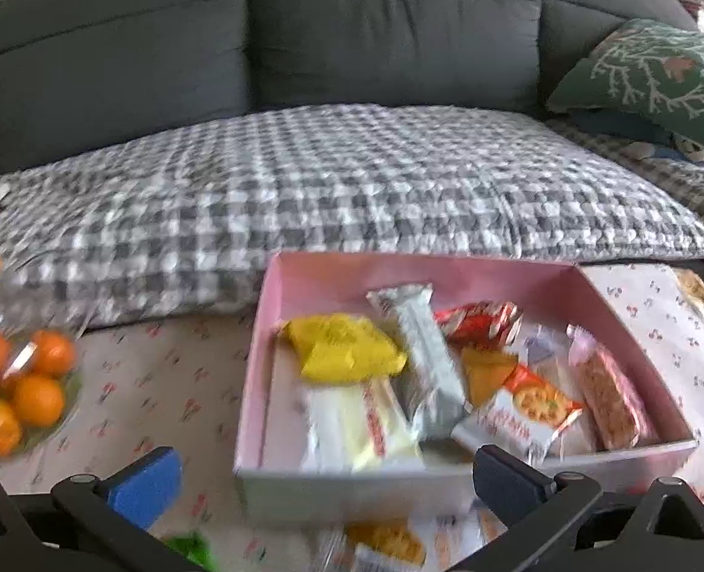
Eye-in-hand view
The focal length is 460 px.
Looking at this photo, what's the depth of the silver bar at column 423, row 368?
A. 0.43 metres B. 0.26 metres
B.
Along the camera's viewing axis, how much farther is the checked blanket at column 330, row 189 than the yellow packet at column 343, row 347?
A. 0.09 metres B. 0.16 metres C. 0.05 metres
B.
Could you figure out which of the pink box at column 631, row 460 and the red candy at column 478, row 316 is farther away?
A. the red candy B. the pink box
A.
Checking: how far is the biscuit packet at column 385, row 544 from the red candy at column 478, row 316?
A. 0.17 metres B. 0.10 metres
A.
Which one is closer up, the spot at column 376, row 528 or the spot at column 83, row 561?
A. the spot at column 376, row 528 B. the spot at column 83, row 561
B.
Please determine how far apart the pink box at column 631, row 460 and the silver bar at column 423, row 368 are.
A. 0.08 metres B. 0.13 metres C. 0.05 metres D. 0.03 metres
B.
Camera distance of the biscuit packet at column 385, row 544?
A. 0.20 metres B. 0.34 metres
A.
